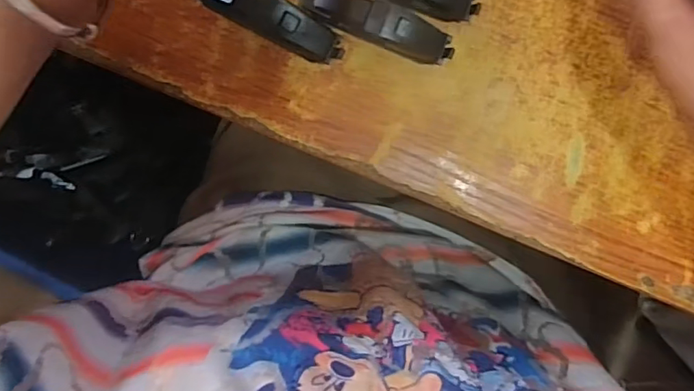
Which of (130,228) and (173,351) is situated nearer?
(173,351)

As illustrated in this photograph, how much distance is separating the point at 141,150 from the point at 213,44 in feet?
1.390

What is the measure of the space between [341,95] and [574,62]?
125 millimetres

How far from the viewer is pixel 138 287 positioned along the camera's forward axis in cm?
34.3

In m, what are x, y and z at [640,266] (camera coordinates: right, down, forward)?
(0.163, 0.039, 0.300)

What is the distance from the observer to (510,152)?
0.289 metres

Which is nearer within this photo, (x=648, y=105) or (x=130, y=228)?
(x=648, y=105)

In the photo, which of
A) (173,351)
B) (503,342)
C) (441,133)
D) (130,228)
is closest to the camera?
(173,351)

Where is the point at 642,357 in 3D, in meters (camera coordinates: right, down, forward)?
(0.488, 0.266, 0.900)

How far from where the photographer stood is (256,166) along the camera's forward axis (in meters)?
0.431

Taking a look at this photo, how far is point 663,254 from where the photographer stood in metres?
0.299

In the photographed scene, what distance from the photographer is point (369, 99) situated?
0.283 m

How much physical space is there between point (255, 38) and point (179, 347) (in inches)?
6.03

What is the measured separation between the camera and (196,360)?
247 mm

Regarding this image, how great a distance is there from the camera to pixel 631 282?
30.1 centimetres

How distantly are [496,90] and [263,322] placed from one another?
16.8 centimetres

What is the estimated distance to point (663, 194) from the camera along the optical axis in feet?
0.968

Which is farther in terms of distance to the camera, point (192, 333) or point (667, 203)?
point (667, 203)

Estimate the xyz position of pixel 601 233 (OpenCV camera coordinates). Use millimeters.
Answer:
(140, 21, 297)

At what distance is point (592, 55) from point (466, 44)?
0.226ft

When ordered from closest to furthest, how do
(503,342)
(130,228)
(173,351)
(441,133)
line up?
(173,351) → (441,133) → (503,342) → (130,228)

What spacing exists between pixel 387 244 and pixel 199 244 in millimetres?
142

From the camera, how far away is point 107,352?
0.921 feet
